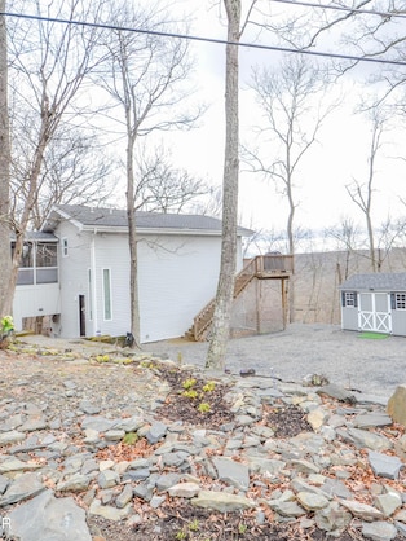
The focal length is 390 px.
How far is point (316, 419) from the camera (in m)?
3.745
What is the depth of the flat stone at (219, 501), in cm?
223.2
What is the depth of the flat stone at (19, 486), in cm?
227.9
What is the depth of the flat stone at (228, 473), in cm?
260.4
